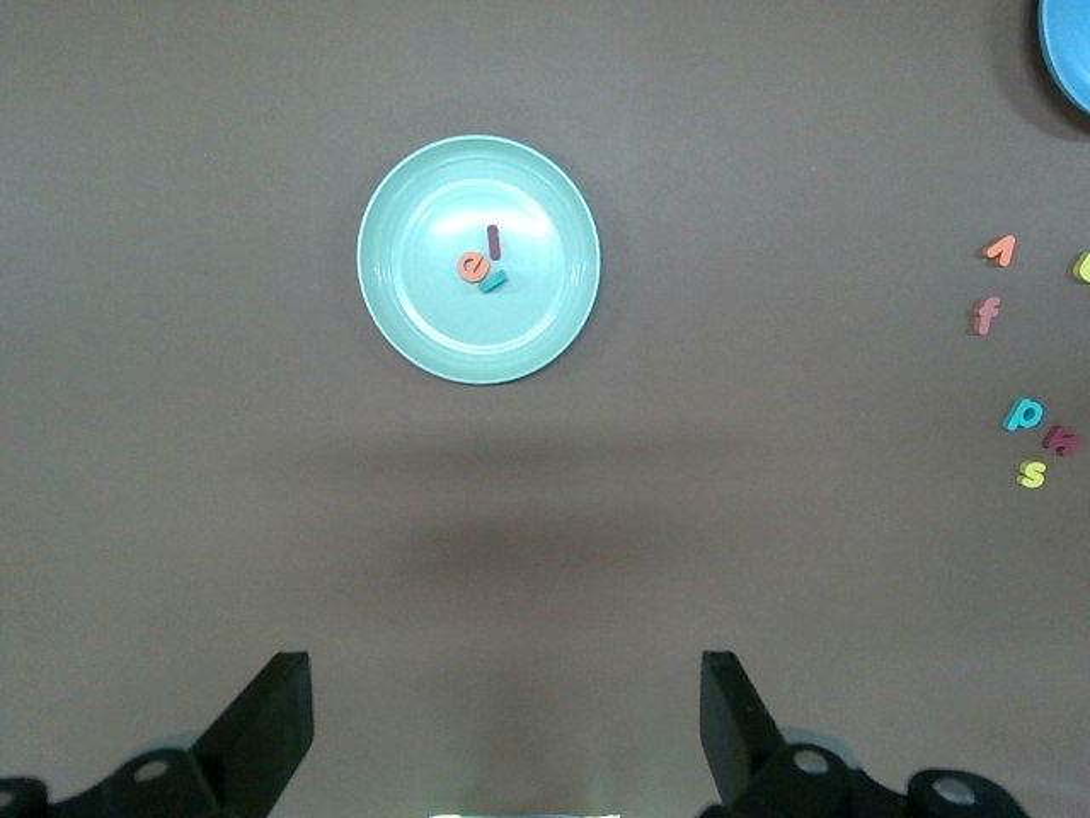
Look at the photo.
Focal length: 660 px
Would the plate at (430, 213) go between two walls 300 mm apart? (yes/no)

Yes.

